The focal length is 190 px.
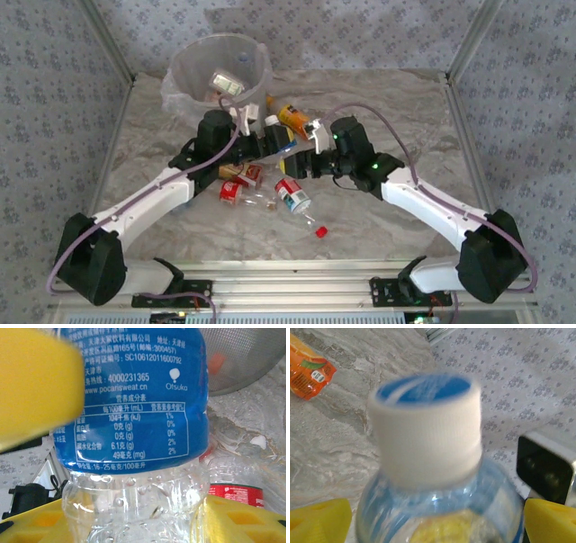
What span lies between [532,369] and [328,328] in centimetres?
58.1

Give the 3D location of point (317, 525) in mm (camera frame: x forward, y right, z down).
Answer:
(66, -40, 31)

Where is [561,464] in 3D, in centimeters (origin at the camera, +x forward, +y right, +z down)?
(11.0, 7.5, 1.7)

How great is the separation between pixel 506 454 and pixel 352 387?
556 millimetres

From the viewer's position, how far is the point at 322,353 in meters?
0.334

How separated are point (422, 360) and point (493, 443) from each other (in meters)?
0.388

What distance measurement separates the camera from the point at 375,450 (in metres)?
0.367

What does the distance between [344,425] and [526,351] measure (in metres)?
0.599

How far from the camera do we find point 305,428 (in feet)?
0.903

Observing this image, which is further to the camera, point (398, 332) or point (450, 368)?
point (450, 368)

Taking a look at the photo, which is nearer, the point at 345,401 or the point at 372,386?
the point at 345,401

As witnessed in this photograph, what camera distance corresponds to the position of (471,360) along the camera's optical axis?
717 millimetres

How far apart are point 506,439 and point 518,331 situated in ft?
1.183

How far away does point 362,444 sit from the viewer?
34.7cm

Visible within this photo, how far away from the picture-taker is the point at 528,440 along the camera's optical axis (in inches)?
5.07

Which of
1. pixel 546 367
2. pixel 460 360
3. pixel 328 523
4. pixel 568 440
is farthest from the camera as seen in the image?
pixel 460 360

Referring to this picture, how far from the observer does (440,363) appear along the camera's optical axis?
0.783m

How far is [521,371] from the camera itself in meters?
0.634

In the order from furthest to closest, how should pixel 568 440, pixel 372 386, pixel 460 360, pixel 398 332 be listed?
pixel 460 360 > pixel 398 332 > pixel 372 386 > pixel 568 440

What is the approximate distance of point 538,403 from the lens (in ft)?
2.028

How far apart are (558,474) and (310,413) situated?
1.042 ft

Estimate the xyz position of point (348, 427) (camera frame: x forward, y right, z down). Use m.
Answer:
(0.332, -0.147, -0.014)

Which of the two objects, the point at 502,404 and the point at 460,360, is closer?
the point at 502,404
